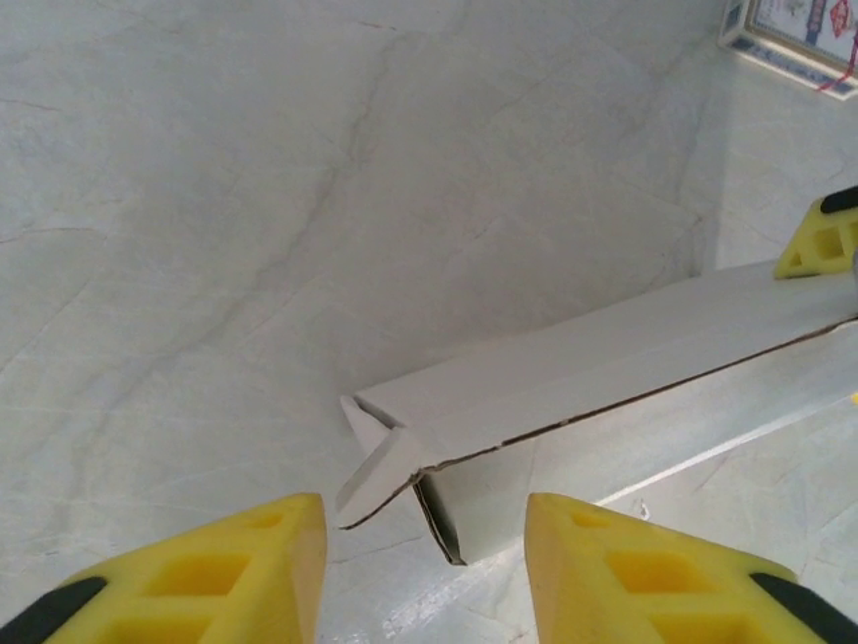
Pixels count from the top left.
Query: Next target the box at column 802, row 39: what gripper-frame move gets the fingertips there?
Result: That's 8.1 inches right, 3.4 inches up and 9.9 inches forward.
